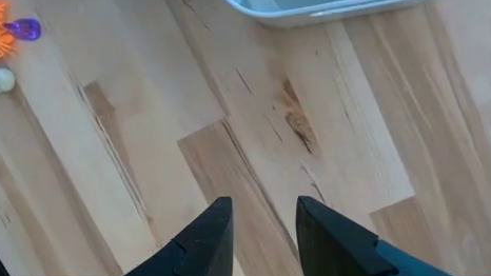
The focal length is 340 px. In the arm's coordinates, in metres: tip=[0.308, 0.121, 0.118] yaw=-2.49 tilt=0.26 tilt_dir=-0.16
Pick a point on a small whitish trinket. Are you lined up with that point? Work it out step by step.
Small whitish trinket: at (0, 82)
Where the gripper would land: (287, 148)
Offset right in the picture ≈ -0.198 m
Offset up in the picture ≈ 0.044 m
Picture right, in the arm's axes = (cos(yaw), sin(yaw)) = (cos(-2.49), sin(-2.49)) = (-0.795, -0.606)
Picture up, in the arm's axes = (-sin(yaw), cos(yaw)) = (0.606, -0.795)
Move = offset right · picture right + offset up · picture up = -0.198 · (-0.795, -0.606) + 0.044 · (0.606, -0.795) = (0.184, 0.085) m
Target = tip + move = (0.308, 0.121) + (0.184, 0.085) = (0.492, 0.206) m
Distance to move = √(0.184² + 0.085²) = 0.203 m
Lined up (within 0.02 m)? 0.203 ≥ 0.02, so no
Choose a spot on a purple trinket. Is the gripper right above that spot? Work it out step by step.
Purple trinket: at (23, 28)
Where the gripper would land: (287, 148)
Offset right in the picture ≈ -0.184 m
Offset up in the picture ≈ 0.081 m
Picture right, in the arm's axes = (cos(yaw), sin(yaw)) = (cos(-2.49), sin(-2.49)) = (-0.795, -0.606)
Picture up, in the arm's axes = (-sin(yaw), cos(yaw)) = (0.606, -0.795)
Move = offset right · picture right + offset up · picture up = -0.184 · (-0.795, -0.606) + 0.081 · (0.606, -0.795) = (0.195, 0.047) m
Target = tip + move = (0.308, 0.121) + (0.195, 0.047) = (0.503, 0.168) m
Distance to move = √(0.195² + 0.047²) = 0.201 m
Lined up (within 0.02 m)? 0.201 ≥ 0.02, so no
